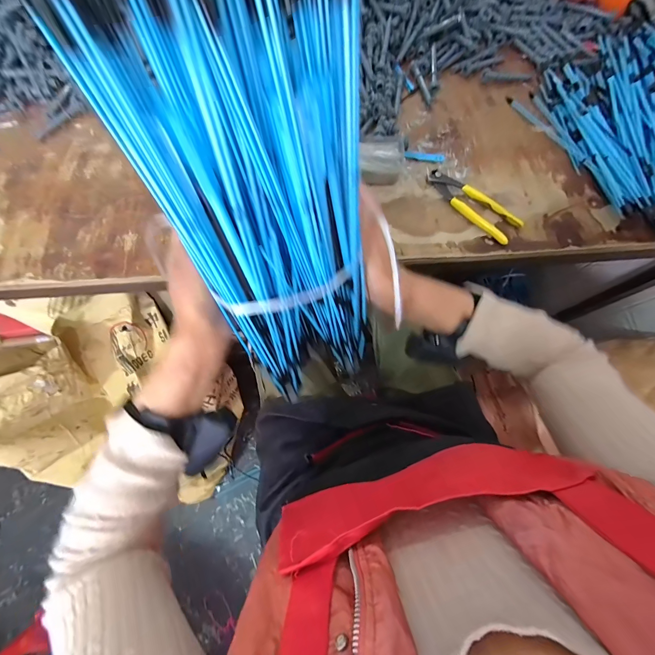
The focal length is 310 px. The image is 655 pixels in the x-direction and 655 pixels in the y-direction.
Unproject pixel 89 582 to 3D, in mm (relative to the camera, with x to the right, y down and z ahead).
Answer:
(-190, 203, 245)

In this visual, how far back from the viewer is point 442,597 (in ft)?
0.583

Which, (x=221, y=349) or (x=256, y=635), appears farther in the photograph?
(x=221, y=349)

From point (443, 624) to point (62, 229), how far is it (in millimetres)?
657

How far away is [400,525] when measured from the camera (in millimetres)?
237

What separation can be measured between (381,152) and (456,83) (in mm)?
275

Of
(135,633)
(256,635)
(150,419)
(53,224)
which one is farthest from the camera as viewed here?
(53,224)

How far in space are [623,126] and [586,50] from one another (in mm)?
227

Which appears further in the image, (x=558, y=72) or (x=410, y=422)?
(x=558, y=72)

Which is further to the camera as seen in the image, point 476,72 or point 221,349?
point 476,72

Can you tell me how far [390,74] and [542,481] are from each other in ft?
2.244

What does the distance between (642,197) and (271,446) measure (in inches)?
27.40

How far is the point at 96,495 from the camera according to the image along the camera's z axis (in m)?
0.261

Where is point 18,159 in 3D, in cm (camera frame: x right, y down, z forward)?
(-53.1, -28.9, 52.8)

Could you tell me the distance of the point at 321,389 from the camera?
1.695 feet

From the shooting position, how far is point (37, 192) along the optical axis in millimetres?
504

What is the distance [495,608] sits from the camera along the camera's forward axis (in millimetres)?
163

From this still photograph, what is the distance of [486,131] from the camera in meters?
0.563

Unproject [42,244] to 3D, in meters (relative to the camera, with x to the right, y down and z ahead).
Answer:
(-0.444, -0.129, 0.478)

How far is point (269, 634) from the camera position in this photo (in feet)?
0.579

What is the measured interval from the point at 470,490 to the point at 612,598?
83mm

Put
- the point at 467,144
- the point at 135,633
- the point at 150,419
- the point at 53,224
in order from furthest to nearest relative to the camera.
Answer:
the point at 467,144 > the point at 53,224 > the point at 150,419 > the point at 135,633

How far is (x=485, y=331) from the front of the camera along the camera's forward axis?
12.97 inches
